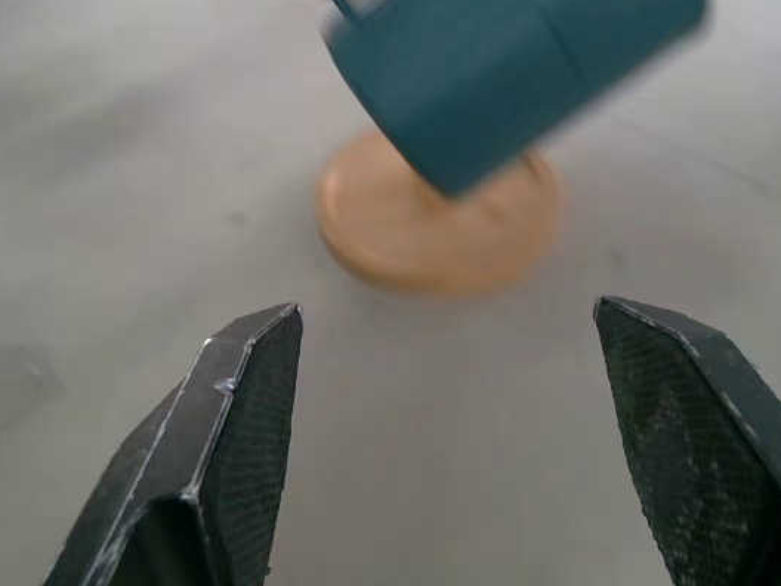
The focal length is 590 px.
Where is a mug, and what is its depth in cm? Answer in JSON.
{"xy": [516, 36], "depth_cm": 17.4}
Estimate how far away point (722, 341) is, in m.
0.074
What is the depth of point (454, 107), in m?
0.187
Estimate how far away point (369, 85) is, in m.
0.186
